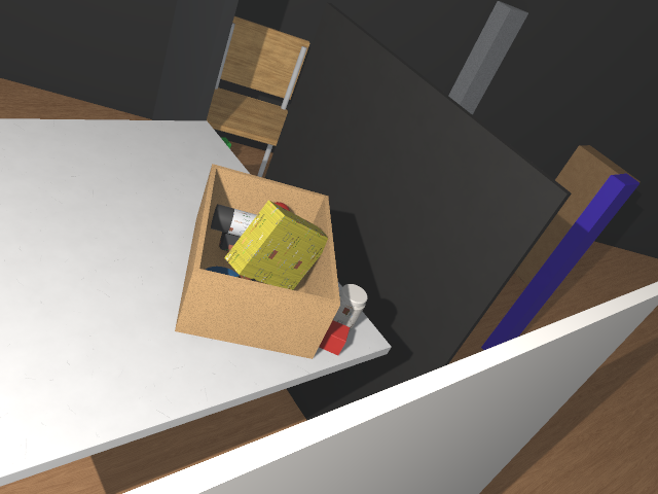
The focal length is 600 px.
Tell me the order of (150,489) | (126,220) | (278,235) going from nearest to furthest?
(150,489) < (278,235) < (126,220)

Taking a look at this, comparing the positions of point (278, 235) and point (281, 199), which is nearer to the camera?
point (278, 235)

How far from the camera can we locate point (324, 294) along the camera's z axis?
1.29 metres

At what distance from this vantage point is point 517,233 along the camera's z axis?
149.6 cm

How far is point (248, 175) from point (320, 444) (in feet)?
3.44

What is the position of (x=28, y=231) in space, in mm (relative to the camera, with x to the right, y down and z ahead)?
(-652, -35, 1292)

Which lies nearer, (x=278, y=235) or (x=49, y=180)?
(x=278, y=235)

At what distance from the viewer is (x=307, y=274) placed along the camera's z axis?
147.7 centimetres

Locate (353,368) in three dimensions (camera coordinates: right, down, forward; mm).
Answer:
(83, 419, 2049)

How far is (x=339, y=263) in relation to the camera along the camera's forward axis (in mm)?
2033

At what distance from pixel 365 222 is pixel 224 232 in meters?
0.63

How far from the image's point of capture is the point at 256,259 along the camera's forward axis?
1.26 m

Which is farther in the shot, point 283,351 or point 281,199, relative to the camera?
point 281,199

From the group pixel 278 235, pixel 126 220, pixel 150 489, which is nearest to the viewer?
pixel 150 489

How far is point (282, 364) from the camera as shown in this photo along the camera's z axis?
4.129 ft

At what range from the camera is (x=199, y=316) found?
1202mm

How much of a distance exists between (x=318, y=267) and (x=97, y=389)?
0.56 meters

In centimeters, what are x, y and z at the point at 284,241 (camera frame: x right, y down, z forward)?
(-9.6, -1.2, 127.9)

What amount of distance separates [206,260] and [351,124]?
0.74 m

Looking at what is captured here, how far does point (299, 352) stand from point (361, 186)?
0.77 meters

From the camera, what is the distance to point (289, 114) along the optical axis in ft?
7.03

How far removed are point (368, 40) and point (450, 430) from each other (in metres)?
1.37

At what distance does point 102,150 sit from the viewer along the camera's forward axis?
1617 mm
